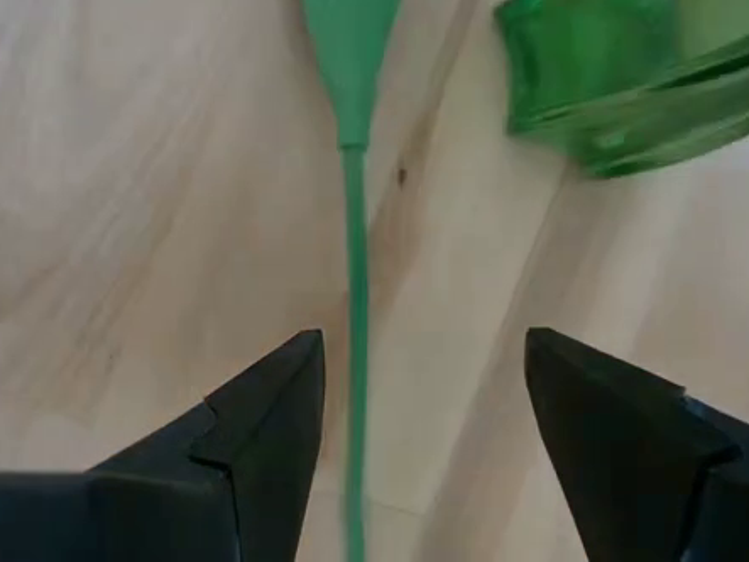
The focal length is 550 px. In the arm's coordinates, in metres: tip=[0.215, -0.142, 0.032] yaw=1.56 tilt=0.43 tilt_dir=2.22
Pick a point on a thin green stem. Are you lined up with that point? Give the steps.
Thin green stem: at (355, 292)
Spot straight below the gripper: (361, 323)
Gap right in the image ≈ -0.001 m
Gap up in the image ≈ 0.009 m
Image right, in the arm's axes = (cos(yaw), sin(yaw)) = (cos(1.56), sin(1.56)) = (0.011, 1.000)
Image up, in the arm's axes = (-sin(yaw), cos(yaw)) = (-1.000, 0.011)
Move = gap right * image right + gap up * image up = -0.001 * (0.011, 1.000) + 0.009 * (-1.000, 0.011) = (-0.009, -0.001) m
Target = tip + move = (0.215, -0.142) + (-0.009, -0.001) = (0.206, -0.143) m
Distance to move = sqrt((-0.009)^2 + (-0.001)^2) = 0.009 m
Lined up (within 0.02 m)? 0.009 < 0.02, so yes
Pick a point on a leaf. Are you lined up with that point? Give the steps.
Leaf: at (350, 21)
Spot straight below the gripper: (361, 323)
Gap right in the image ≈ -0.007 m
Gap up in the image ≈ 0.073 m
Image right, in the arm's axes = (cos(yaw), sin(yaw)) = (cos(1.56), sin(1.56)) = (0.011, 1.000)
Image up, in the arm's axes = (-sin(yaw), cos(yaw)) = (-1.000, 0.011)
Move = gap right * image right + gap up * image up = -0.007 * (0.011, 1.000) + 0.073 * (-1.000, 0.011) = (-0.073, -0.006) m
Target = tip + move = (0.215, -0.142) + (-0.073, -0.006) = (0.142, -0.148) m
Distance to move = sqrt((-0.073)^2 + (-0.006)^2) = 0.073 m
Lined up (within 0.02 m)? 0.073 >= 0.02, so no
